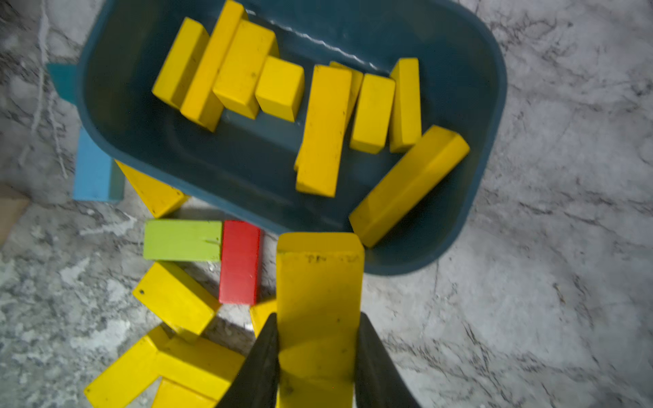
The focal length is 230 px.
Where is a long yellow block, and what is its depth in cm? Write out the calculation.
Pixel: (132, 373)
Edges: (119, 358), (146, 388)
Span in the image = sqrt((146 - 119)^2 + (388 - 358)^2) = 40 px
Actual span ≈ 2.9 cm
Distance from the camera = focal length * actual span / span in the image = 230 * 2.9 / 40 = 16.7 cm
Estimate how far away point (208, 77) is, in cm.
17.0
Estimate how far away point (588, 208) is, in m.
0.20
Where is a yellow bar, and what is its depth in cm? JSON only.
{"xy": [255, 40], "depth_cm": 17.2}
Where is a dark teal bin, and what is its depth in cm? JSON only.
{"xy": [232, 167], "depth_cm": 19.4}
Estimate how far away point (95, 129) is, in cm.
13.3
